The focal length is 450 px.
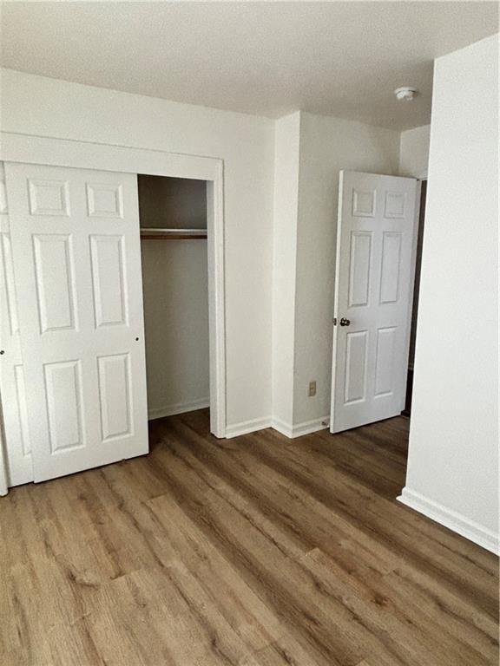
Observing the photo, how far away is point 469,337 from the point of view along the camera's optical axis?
2.25m

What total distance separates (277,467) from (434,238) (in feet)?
5.80

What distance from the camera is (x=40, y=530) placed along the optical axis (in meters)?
2.40

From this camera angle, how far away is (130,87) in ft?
8.66

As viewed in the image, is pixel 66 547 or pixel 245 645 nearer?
pixel 245 645

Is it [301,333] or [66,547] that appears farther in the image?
[301,333]

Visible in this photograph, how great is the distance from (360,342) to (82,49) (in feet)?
8.63

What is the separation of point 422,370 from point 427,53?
1611 mm

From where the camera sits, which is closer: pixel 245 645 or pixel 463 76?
pixel 245 645

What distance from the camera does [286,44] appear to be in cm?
209

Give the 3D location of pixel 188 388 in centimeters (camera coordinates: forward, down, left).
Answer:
(411, 50, 56)

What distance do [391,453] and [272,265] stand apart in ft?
5.47

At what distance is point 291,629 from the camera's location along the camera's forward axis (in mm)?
1770

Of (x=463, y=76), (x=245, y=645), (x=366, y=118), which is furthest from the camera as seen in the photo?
(x=366, y=118)

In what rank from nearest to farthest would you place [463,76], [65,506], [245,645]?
[245,645] < [463,76] < [65,506]

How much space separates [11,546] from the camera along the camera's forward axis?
2.26 meters

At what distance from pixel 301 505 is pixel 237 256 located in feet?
5.81

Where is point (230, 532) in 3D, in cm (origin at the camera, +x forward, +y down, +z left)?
(237, 106, 10)

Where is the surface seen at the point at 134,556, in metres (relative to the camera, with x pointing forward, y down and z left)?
(2.19, 1.09, 0.57)

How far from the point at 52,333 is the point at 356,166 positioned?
2.53m

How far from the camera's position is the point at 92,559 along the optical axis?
2172 millimetres

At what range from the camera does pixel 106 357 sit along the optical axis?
2979 mm

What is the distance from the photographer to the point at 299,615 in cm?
184
